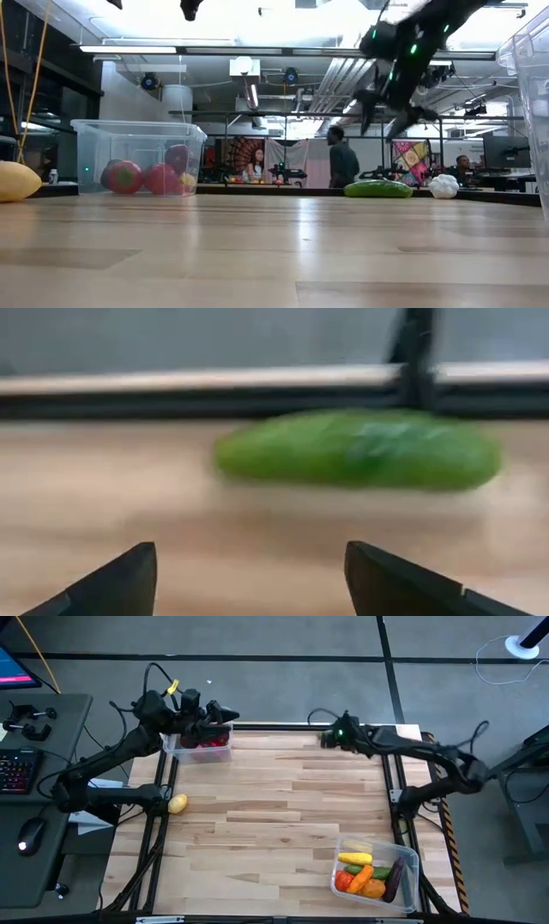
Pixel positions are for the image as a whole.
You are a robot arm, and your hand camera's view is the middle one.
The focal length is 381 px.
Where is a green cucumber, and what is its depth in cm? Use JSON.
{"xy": [359, 449], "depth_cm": 20.6}
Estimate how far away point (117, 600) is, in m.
0.075
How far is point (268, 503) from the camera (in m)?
0.248
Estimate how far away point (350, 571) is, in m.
0.103
